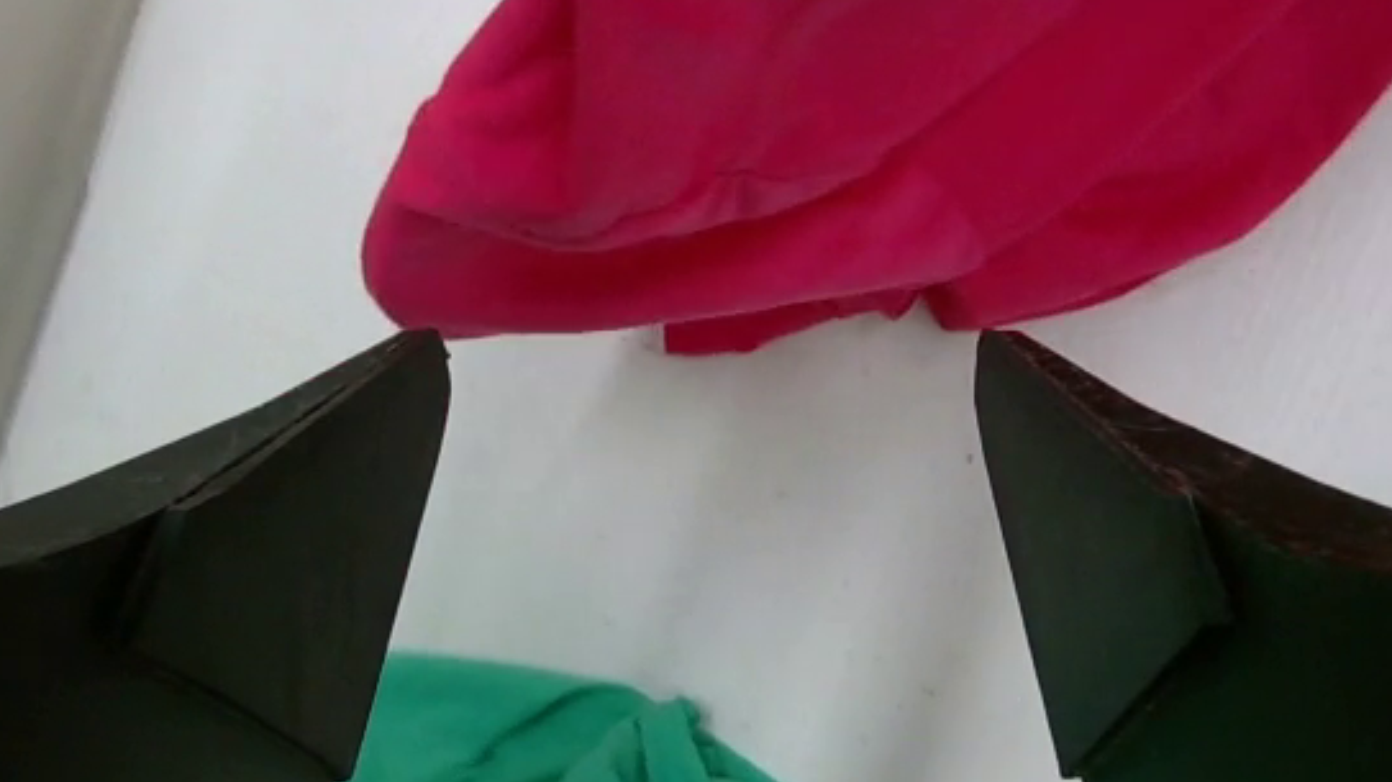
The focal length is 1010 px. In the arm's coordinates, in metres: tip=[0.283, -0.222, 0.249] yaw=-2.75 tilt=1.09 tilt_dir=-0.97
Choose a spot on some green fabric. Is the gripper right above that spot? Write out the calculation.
Green fabric: pixel (557, 770)
Spot straight below the gripper: (970, 378)
Gap right in the picture ≈ -0.167 m
Gap up in the picture ≈ -0.152 m
Picture right, in the arm's axes = (cos(yaw), sin(yaw)) = (cos(-2.75), sin(-2.75)) = (-0.924, -0.382)
Picture up, in the arm's axes = (-sin(yaw), cos(yaw)) = (0.382, -0.924)
Move = gap right × picture right + gap up × picture up = -0.167 × (-0.924, -0.382) + (-0.152) × (0.382, -0.924) = (0.096, 0.204) m
Target = tip + move = (0.283, -0.222) + (0.096, 0.204) = (0.379, -0.018) m
Distance to move = √(0.096² + 0.204²) = 0.225 m
Lined up (within 0.02 m)? 0.225 ≥ 0.02, so no
